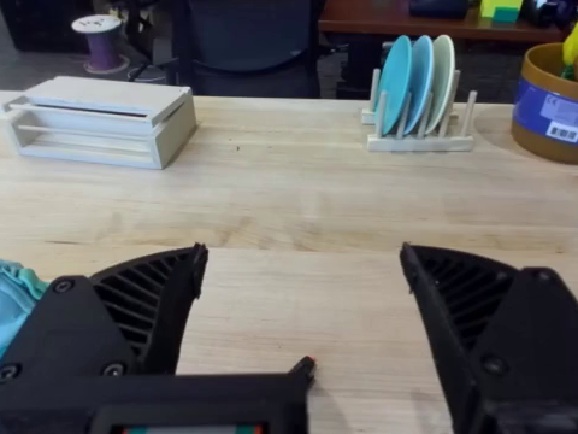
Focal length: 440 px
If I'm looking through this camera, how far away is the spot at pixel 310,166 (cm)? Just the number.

51.1

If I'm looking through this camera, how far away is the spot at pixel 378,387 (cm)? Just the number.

30.4

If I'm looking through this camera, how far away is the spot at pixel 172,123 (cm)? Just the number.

52.0

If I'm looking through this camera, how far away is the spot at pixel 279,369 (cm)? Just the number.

31.6

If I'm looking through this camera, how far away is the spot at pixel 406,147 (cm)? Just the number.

53.1

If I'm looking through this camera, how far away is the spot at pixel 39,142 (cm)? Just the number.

53.5

